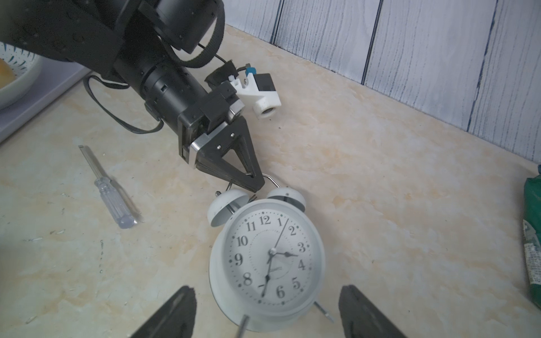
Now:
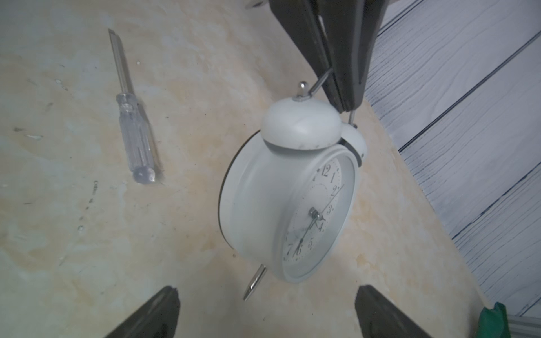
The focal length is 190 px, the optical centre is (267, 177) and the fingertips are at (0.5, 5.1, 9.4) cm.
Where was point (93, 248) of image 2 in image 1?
[112, 280]
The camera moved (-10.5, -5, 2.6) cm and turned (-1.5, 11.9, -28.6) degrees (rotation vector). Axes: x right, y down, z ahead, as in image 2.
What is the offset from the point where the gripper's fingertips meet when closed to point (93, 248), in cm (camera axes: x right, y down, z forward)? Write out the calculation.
In image 1: (112, 280)
Lens distortion: small
With the camera's turn undone = (112, 280) rotated by (1.5, -11.9, 28.6) degrees = (-7, 181)
Shift in x = -7 - 93 = -100 px
Pixels from centre = -7 - 267 = -274 px
Depth = (focal length * move right - pixels from centre * move ahead) / shift = (190 * (-10.5) - (-274) * 2.6) / (-100) = (-1995 - (-712.4)) / (-100) = -1282.6 / (-100) = 12.8 cm
Right of the camera: about -11.8 cm
Down from the camera: about 4.5 cm
From the fingertips = (right, down, depth) - fingertips = (-11.8, 4.5, 12.8) - (0.5, 5.1, 9.4) = (-12.3, -0.6, 3.4) cm
Would the fingertips close on that exact spot? no
